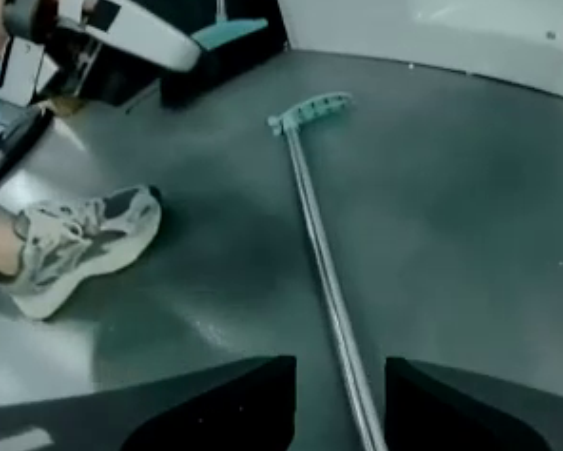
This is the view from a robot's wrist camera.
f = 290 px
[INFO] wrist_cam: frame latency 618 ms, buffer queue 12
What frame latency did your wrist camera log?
The logged frame latency was 618 ms.
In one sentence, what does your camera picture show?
It shows a long metal pole with a teal head on a smooth floor, near a person's sneaker and some equipment, seen from above a pair of dark gripper fingers.
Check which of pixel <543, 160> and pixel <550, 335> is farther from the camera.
Pixel <543, 160>
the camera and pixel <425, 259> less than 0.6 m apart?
Yes
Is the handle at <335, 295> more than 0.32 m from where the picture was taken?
No
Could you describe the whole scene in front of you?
A metal pole with a teal, curved, slotted head lies on a shiny grey-green floor, its lower end running down between my dark gripper fingers. Someone's foot in a grey and white running shoe is at the left. Behind it are some black and white equipment and a dark object with a teal edge, with a pale surface along the back.
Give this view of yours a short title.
Teal-headed pole beside a sneaker
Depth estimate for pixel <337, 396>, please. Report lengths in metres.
0.194 m
